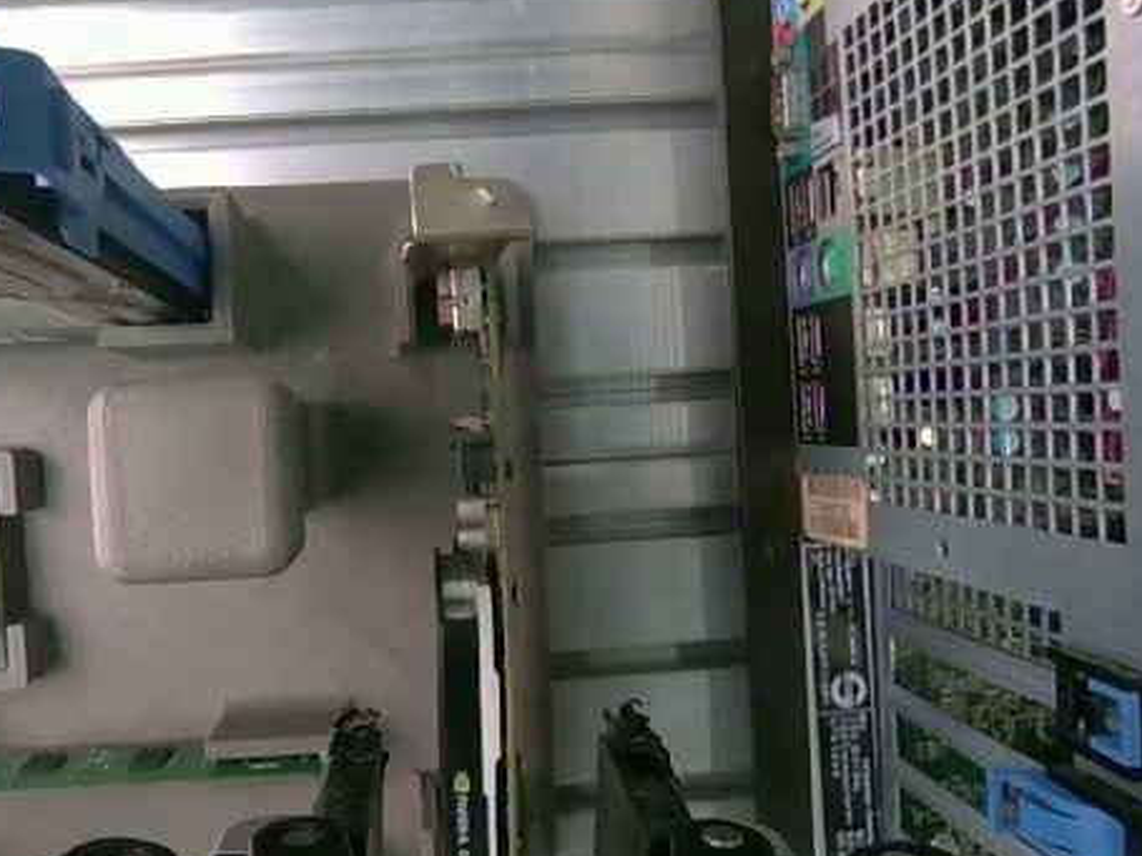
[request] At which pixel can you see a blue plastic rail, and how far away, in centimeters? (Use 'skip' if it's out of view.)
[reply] [58, 161], 13.4 centimeters
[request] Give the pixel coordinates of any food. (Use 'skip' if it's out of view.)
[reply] skip
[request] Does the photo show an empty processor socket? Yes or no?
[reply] no
